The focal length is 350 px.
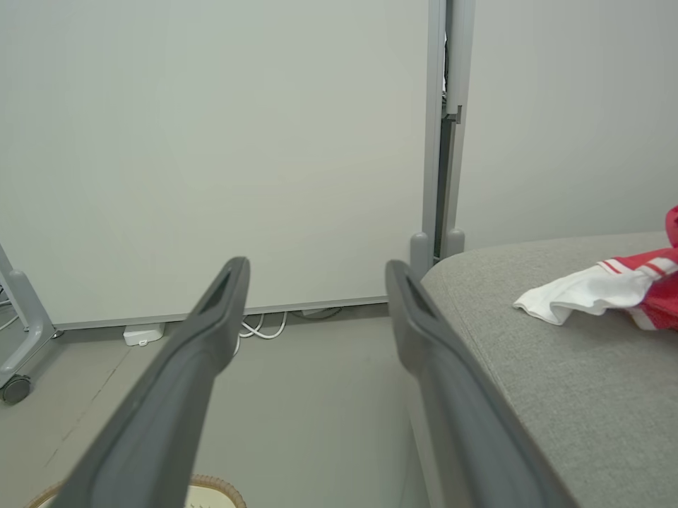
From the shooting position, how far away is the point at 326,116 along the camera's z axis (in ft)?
2.143

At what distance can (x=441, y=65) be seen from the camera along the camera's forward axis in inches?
24.68

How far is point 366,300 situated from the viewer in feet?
2.821

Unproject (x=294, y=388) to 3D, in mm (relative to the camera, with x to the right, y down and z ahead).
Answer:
(-95, 283, 719)

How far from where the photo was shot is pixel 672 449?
8.13 inches

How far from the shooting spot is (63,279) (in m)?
0.782

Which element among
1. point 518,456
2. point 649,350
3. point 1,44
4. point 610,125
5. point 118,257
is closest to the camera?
point 518,456

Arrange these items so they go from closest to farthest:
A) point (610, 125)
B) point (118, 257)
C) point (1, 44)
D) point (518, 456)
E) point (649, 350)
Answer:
point (518, 456), point (649, 350), point (1, 44), point (610, 125), point (118, 257)

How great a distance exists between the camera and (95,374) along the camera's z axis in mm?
784

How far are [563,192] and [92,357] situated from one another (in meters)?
1.183

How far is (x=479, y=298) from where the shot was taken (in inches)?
15.08

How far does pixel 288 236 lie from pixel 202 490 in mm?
490

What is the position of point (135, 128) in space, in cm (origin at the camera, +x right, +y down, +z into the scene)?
(-39.5, -24.5, 63.9)

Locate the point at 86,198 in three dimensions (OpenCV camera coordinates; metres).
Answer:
(-0.538, -0.118, 0.695)

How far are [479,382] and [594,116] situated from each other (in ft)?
2.702

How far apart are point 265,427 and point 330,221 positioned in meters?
0.431

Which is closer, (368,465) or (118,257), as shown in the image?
(368,465)

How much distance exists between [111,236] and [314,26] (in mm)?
605

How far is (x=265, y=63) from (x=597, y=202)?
2.461 ft

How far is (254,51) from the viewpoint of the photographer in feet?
1.951

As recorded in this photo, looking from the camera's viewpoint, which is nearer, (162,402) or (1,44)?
(162,402)

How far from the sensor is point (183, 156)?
0.670m

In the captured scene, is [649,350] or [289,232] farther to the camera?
[289,232]
